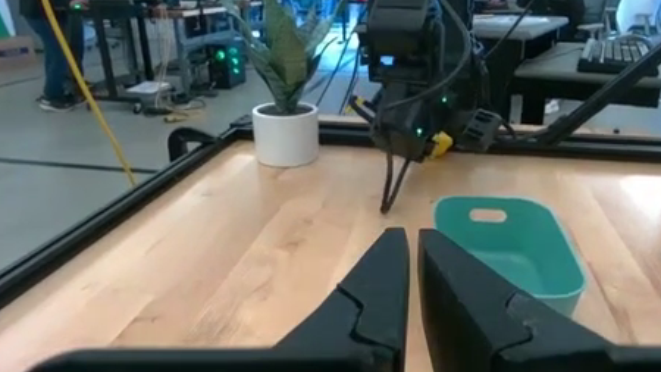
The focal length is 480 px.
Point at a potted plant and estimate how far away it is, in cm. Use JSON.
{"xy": [285, 53], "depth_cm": 63.3}
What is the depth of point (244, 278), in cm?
42.1
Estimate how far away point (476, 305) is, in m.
0.070
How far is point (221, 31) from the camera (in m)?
4.667
